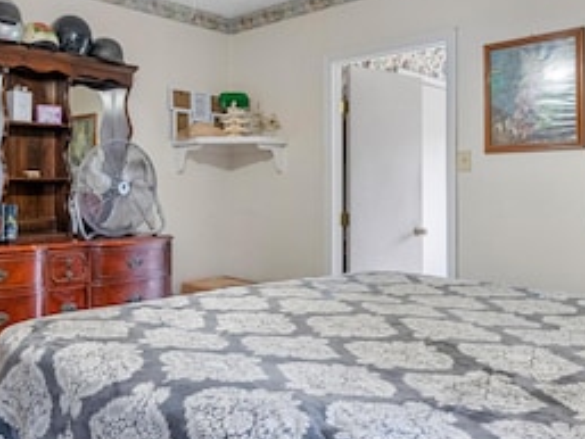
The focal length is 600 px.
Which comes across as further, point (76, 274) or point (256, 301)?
point (76, 274)

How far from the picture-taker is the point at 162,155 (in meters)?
3.88

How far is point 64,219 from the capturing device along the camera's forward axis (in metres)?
3.36

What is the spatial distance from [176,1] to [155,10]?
162 millimetres

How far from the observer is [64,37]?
10.3ft

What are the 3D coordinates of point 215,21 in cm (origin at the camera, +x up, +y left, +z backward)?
(142, 58, -420)

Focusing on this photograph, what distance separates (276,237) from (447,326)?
2519 mm

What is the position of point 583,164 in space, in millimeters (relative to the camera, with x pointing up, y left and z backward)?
(262, -1299, -2953)

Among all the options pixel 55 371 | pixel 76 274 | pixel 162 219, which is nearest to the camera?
pixel 55 371

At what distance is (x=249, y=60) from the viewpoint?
424 centimetres

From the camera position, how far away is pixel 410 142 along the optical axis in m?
4.16

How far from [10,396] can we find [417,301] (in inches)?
49.9

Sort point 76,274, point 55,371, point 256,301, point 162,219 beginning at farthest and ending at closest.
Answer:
point 162,219, point 76,274, point 256,301, point 55,371

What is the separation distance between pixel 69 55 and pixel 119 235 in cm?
103

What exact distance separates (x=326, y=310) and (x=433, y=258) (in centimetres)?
266

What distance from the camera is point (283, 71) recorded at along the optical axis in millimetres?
4050

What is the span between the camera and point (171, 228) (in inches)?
156

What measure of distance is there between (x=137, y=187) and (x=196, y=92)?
1085mm

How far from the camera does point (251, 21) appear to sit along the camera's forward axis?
13.8 ft

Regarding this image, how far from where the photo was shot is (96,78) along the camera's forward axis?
3.34 m

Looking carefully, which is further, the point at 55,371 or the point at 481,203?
the point at 481,203

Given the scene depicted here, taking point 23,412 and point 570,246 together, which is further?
point 570,246

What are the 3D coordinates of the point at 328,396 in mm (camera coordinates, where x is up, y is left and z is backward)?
(-301, -52, -1064)
